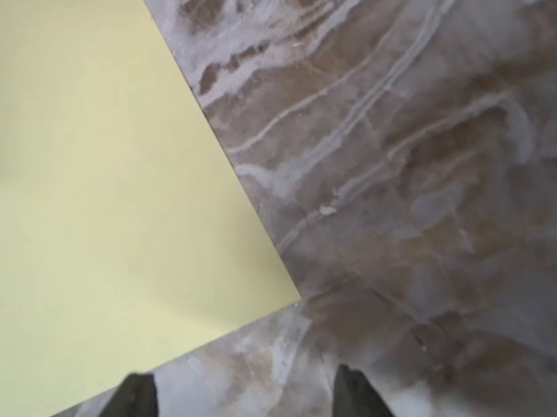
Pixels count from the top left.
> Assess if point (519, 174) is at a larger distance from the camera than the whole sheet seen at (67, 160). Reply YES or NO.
NO
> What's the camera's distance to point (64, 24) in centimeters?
Depth: 13.6 cm.
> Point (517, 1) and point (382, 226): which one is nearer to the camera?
Point (517, 1), it seems.
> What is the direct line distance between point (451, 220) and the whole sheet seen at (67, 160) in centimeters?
I get 12.1 cm.
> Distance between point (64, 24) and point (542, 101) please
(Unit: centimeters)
I'd say 13.9 cm.
